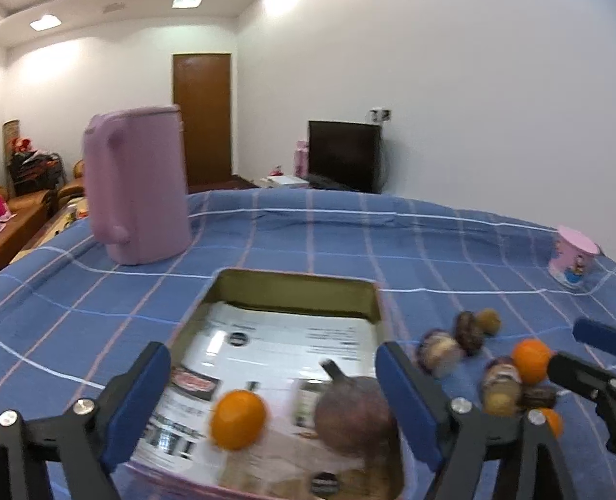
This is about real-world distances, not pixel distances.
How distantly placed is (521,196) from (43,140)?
4.925 meters

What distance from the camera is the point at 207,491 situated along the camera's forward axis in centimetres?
9.1

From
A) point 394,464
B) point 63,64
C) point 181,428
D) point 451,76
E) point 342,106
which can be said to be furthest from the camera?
point 63,64

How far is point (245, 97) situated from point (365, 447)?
13.979 ft

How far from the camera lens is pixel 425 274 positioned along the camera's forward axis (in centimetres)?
38.5

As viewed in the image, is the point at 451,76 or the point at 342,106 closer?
the point at 451,76

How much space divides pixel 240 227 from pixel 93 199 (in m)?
0.242

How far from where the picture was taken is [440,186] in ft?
4.729

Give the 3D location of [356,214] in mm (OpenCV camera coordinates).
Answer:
(79, -59, 476)

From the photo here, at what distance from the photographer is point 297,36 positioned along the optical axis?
2.258m

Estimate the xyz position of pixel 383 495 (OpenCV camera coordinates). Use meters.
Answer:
(0.049, 0.139, 0.122)

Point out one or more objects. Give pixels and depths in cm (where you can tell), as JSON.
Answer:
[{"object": "pink printed cup", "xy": [575, 256]}, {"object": "tall pink pitcher", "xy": [136, 187], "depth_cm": 32.5}, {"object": "stem", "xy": [333, 370]}, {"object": "blue checked cloth", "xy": [328, 236], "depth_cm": 45.6}, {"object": "pink-sided tin tray", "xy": [299, 282], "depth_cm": 27.3}]

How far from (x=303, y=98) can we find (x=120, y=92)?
267.6 cm

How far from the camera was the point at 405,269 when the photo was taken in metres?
0.395

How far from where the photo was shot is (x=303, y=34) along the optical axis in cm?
217.6

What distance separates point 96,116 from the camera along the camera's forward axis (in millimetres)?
244

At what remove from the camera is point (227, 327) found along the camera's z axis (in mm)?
255

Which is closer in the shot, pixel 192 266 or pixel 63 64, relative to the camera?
pixel 192 266
